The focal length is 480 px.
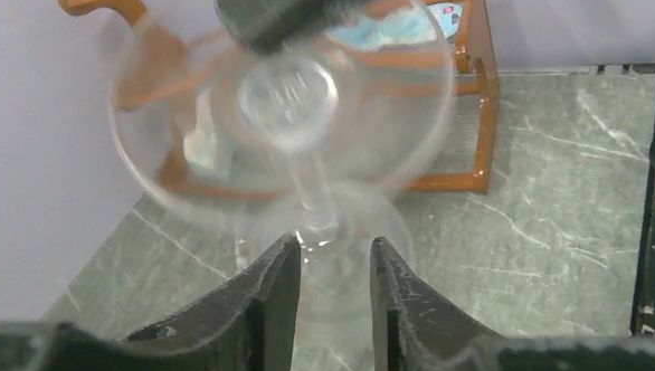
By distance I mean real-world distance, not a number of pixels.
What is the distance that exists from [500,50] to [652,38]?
194mm

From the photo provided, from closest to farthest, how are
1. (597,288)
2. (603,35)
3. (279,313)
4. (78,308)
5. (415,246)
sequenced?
1. (279,313)
2. (597,288)
3. (415,246)
4. (603,35)
5. (78,308)

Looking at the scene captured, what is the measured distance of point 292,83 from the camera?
0.117 metres

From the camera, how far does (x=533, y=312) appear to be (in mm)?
428

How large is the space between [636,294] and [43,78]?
29.16 inches

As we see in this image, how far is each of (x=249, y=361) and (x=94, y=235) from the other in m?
0.744

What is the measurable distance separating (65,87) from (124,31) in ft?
0.422

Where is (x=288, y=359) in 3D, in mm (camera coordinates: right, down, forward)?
(-10, 46, 129)

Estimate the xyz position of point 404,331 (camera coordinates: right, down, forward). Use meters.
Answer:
(0.013, 0.024, 0.079)

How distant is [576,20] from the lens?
0.617 metres

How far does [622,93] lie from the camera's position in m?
0.560

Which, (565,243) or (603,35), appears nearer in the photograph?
(565,243)

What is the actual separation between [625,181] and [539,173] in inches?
3.39

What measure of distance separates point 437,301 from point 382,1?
0.072m

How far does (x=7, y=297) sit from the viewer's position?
0.657 metres

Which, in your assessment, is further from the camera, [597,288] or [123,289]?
[123,289]

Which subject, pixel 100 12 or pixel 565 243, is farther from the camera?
pixel 100 12

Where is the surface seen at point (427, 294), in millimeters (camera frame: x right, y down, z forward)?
(20, 22, 97)

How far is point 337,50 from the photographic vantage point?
0.117m

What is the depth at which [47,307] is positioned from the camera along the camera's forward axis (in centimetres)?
69.9

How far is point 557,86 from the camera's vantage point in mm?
610

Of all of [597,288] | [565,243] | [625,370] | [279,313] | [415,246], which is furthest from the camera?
[415,246]

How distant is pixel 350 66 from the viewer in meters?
0.118
